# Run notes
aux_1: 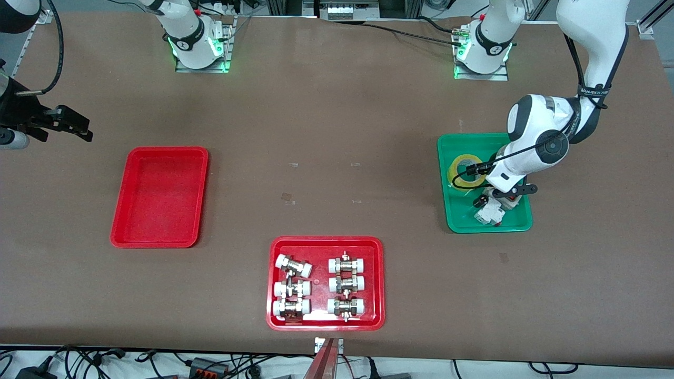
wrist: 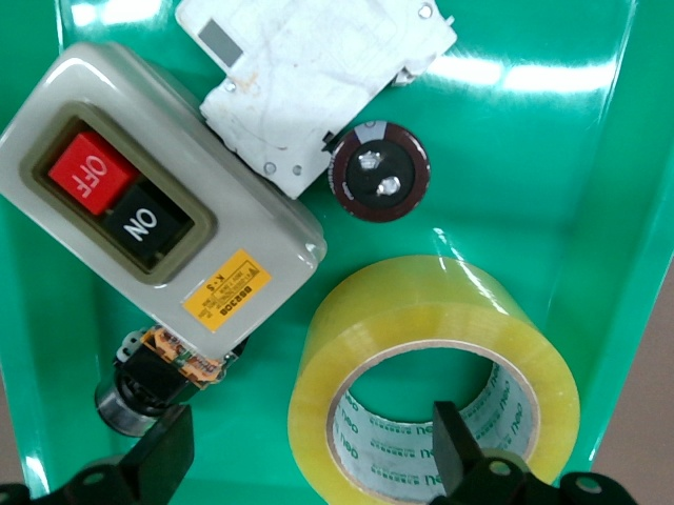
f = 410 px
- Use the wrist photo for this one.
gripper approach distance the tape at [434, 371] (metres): 0.04
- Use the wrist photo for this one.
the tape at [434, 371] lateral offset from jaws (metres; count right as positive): 0.06
